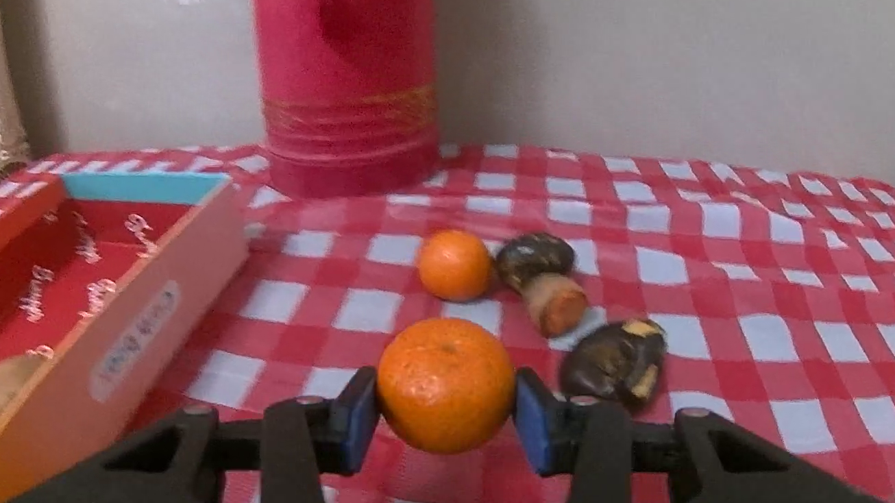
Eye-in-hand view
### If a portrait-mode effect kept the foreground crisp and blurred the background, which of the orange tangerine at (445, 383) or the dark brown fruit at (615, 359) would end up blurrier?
the dark brown fruit

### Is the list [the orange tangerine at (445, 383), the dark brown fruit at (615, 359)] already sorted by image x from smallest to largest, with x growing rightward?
yes

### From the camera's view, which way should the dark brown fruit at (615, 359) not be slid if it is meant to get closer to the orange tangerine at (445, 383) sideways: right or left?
right

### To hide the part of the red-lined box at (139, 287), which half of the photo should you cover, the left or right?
left

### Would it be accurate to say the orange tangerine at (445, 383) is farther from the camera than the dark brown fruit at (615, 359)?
no

